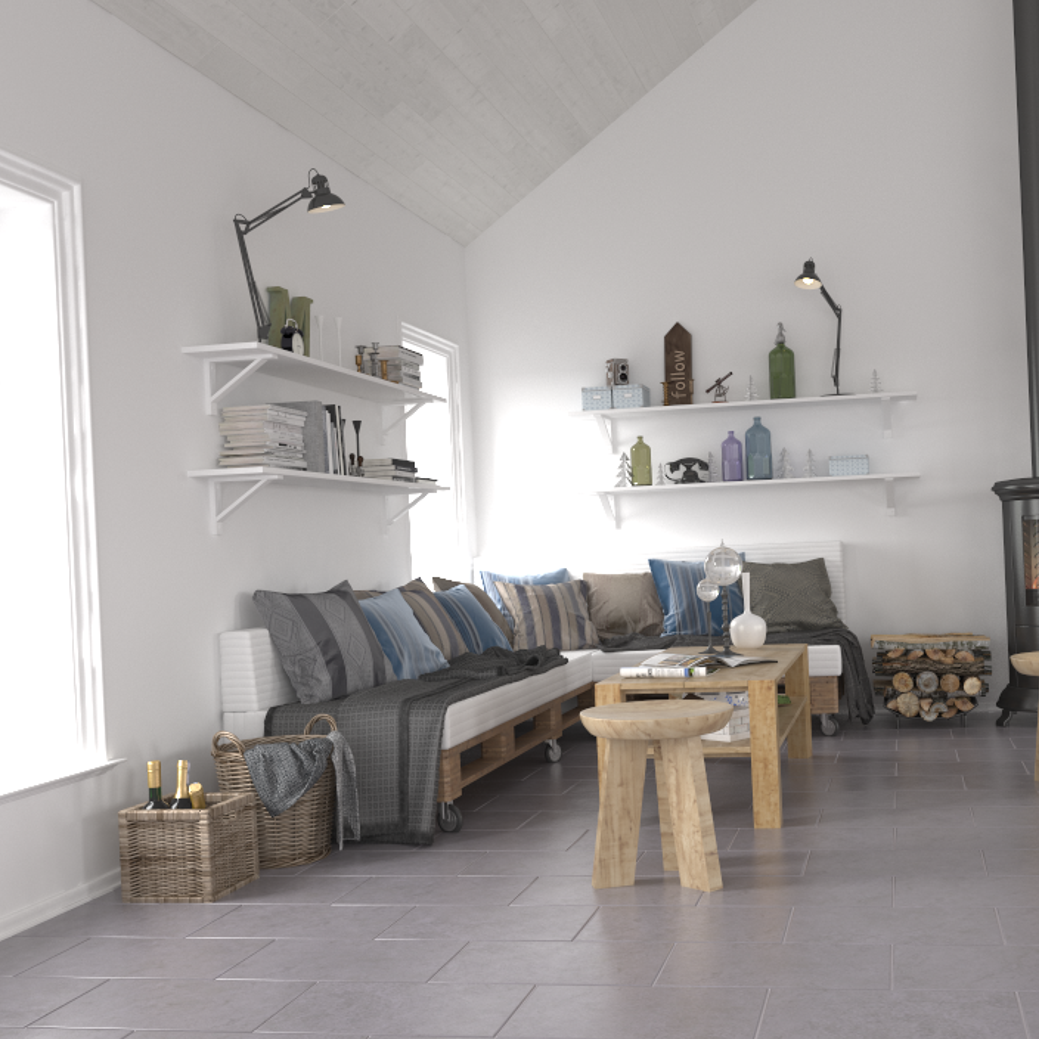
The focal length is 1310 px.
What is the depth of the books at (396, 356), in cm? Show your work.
Edges: (363, 349), (423, 358)
Real size ≈ 27.1 cm
Size in pixels = √((423 - 363)² + (358 - 349)²) = 61 px
Depth = focal length · real size / size in pixels = 1310 · 27.1 / 61 = 582.0 cm
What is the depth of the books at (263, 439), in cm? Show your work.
Edges: (223, 437), (302, 440)
Real size ≈ 28.2 cm
Size in pixels = √((302 - 223)² + (440 - 437)²) = 79 px
Depth = focal length · real size / size in pixels = 1310 · 28.2 / 79 = 467.6 cm
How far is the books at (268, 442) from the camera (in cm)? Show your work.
Edges: (225, 441), (302, 442)
Real size ≈ 27.4 cm
Size in pixels = √((302 - 225)² + (442 - 441)²) = 77 px
Depth = focal length · real size / size in pixels = 1310 · 27.4 / 77 = 466.2 cm
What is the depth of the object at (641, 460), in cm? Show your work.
Edges: (639, 436), (642, 485)
Real size ≈ 26.3 cm
Size in pixels = √((642 - 639)² + (485 - 436)²) = 49 px
Depth = focal length · real size / size in pixels = 1310 · 26.3 / 49 = 703.1 cm
